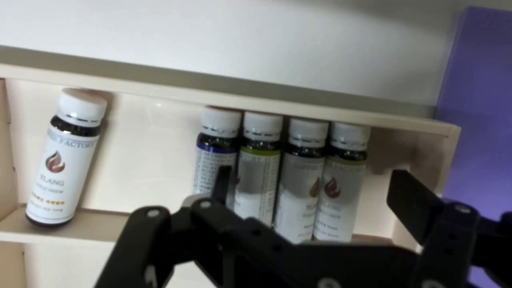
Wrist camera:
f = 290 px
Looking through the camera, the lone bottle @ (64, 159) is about 6 inches away.
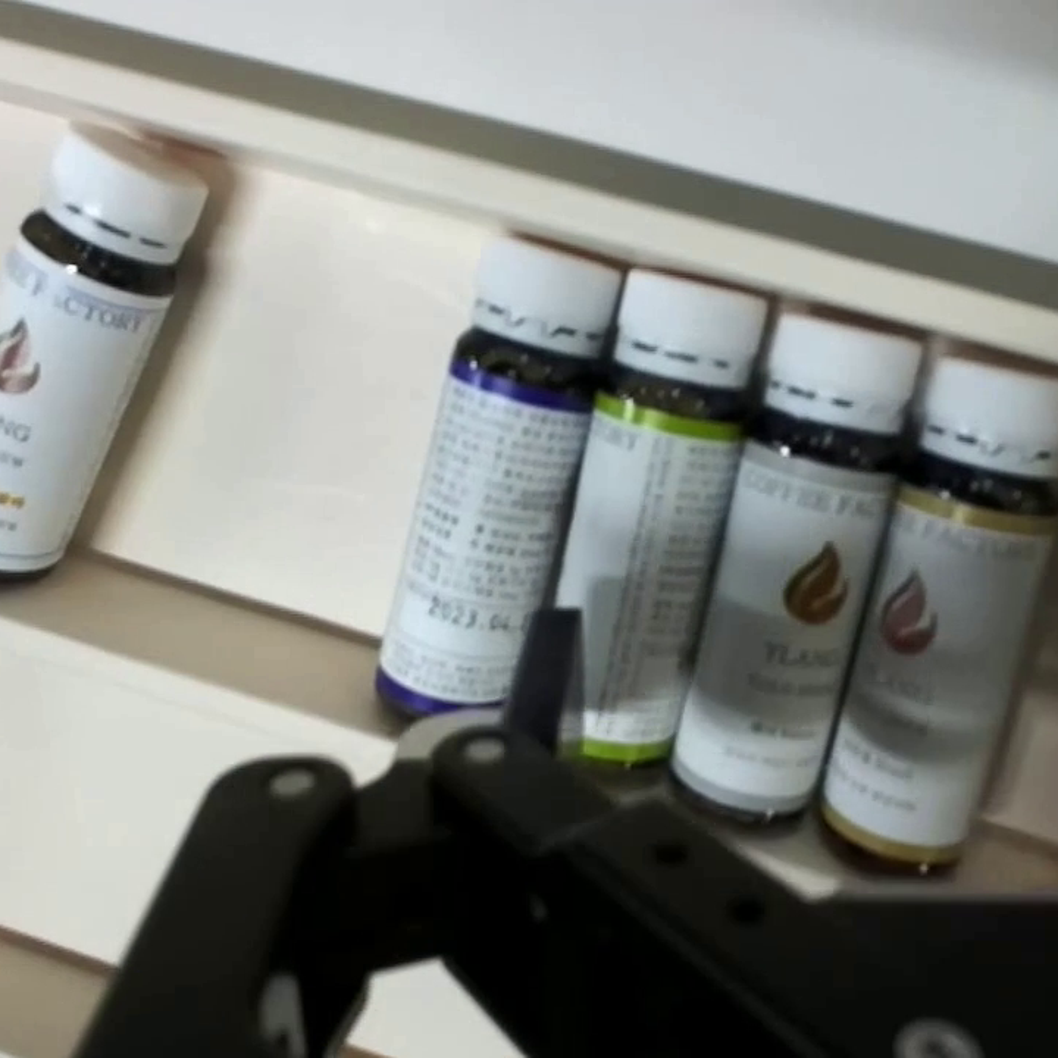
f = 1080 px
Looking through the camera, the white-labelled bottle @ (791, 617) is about 7 inches away.
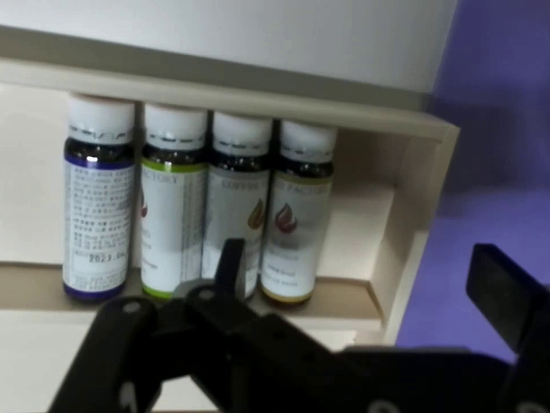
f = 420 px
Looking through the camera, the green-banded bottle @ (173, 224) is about 6 inches away.
